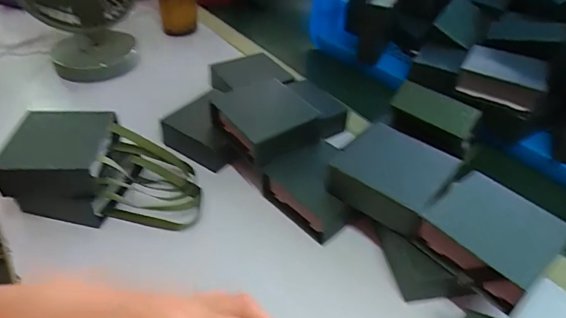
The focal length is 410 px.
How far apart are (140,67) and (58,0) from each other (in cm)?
15.5

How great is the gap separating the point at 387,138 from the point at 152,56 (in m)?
0.401

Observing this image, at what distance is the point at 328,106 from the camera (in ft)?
1.721

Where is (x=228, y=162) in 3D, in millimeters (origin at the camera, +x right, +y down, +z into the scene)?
(-61, 4, 462)

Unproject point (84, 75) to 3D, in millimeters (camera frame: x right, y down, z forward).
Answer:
(-277, -116, 574)

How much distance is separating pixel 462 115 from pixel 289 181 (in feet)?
0.664

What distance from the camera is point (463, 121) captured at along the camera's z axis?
45.1 cm

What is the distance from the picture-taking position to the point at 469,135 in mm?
506

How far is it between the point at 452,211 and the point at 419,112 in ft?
0.489

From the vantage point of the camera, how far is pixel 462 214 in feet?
1.129

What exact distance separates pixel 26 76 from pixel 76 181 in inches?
12.70

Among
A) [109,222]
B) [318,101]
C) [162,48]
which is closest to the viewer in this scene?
[109,222]

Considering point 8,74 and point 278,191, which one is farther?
point 8,74

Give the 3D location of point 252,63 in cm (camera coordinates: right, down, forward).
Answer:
(-4.5, -13.9, 60.5)

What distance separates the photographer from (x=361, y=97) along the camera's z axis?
0.725m

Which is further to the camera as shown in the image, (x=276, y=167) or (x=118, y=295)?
(x=276, y=167)

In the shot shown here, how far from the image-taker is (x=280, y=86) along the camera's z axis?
49.2 centimetres

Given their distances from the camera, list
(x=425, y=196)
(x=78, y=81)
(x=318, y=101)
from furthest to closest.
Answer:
(x=78, y=81), (x=318, y=101), (x=425, y=196)

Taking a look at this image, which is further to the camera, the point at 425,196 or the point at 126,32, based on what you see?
the point at 126,32

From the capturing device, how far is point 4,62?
23.64 inches

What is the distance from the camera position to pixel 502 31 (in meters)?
0.602

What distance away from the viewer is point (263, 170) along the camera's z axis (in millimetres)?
432

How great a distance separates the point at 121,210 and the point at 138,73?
253 millimetres
